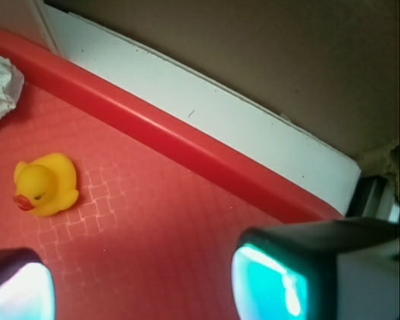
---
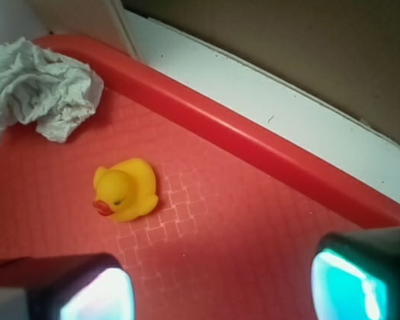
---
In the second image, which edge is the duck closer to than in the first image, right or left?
right
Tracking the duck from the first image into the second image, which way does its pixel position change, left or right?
right
